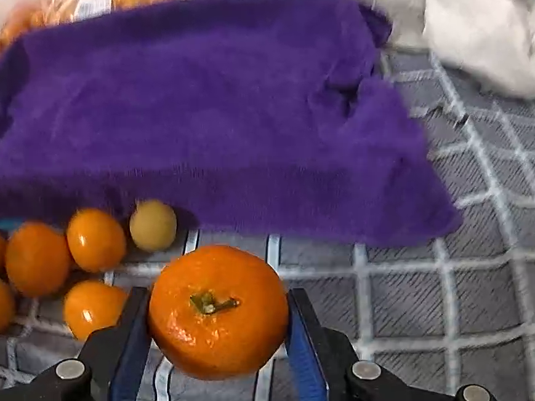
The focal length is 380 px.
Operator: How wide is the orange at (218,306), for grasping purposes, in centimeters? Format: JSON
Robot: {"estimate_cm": 3.9}
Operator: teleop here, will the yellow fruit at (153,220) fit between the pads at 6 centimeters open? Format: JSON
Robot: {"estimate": true}
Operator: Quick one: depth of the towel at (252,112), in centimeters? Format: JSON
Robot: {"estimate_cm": 24.4}
